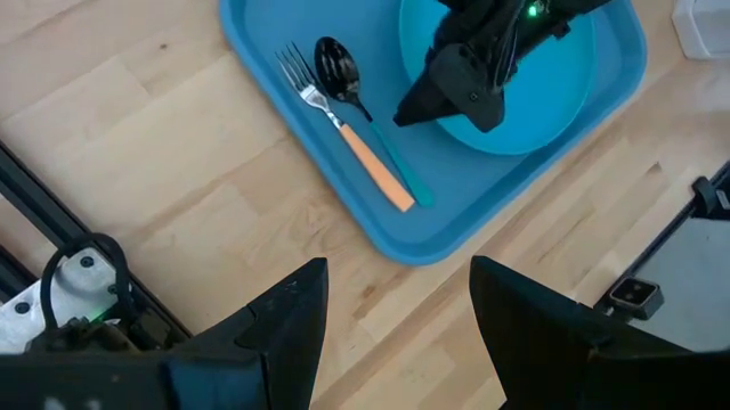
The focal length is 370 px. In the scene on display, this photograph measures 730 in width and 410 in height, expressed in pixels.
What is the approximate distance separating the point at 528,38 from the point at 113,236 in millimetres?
373

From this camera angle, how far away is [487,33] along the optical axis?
25.5cm

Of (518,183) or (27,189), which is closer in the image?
(27,189)

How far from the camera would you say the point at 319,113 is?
371 mm

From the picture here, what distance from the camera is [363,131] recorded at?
0.39 metres

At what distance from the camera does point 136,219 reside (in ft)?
1.07

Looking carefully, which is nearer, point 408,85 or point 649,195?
point 408,85

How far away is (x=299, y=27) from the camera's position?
360 millimetres

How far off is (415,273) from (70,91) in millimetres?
366

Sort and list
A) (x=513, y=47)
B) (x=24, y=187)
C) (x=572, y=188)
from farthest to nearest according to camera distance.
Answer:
1. (x=572, y=188)
2. (x=24, y=187)
3. (x=513, y=47)

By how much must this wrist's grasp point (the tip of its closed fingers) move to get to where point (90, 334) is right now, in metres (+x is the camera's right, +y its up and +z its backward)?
(-0.160, -0.049, -0.088)

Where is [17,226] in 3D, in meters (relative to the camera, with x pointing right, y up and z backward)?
(-0.288, -0.014, -0.300)

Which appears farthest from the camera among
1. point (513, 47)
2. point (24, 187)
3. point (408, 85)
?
point (408, 85)

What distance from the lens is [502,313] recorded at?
0.277 ft

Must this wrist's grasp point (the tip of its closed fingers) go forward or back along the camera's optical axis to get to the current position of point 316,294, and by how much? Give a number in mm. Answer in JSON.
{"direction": "back", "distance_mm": 26}

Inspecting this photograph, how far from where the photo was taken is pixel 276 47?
0.35m

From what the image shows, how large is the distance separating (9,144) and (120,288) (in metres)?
0.14

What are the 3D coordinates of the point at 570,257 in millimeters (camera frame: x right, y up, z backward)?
(270, -66, -489)

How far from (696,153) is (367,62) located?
530mm

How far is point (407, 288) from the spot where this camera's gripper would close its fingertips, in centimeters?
31.7

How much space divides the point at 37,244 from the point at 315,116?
0.26 meters

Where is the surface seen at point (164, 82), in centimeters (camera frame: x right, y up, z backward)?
(-18.2, 11.3, -32.7)

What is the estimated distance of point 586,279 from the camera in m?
0.50

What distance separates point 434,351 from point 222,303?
0.24 m

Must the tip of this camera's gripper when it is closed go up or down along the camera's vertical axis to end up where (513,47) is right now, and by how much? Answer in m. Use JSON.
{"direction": "up", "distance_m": 0.132}

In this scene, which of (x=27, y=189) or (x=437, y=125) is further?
(x=437, y=125)

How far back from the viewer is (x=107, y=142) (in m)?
0.32
